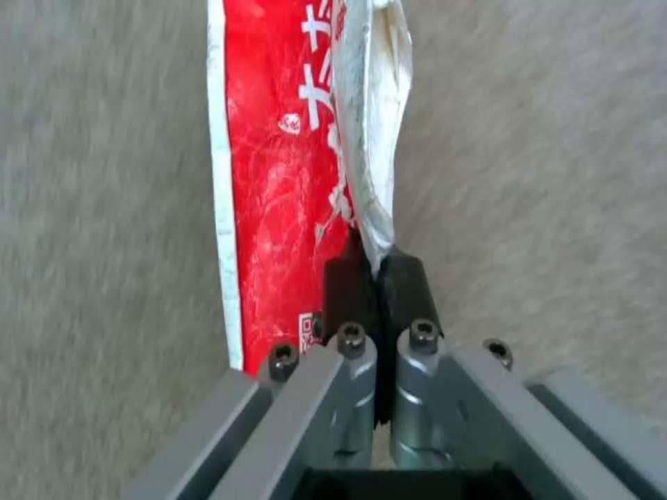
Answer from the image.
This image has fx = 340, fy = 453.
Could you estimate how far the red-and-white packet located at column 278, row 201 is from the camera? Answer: 16.3cm
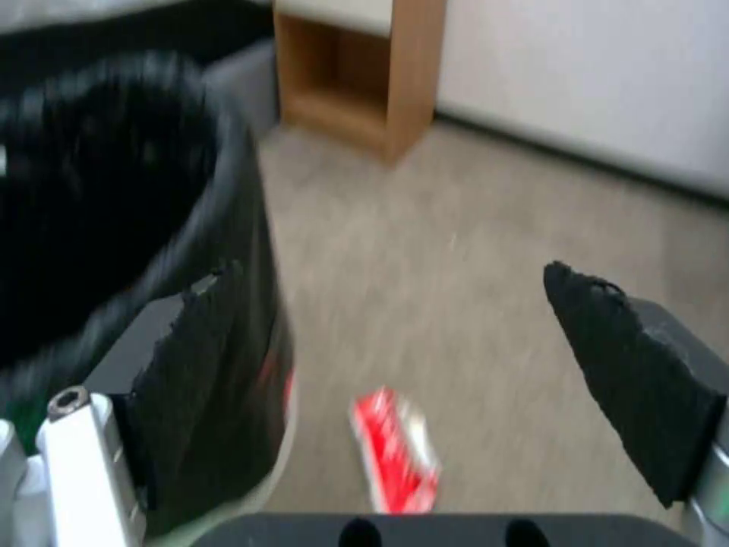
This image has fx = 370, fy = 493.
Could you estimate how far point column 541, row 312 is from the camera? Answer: 72.1cm
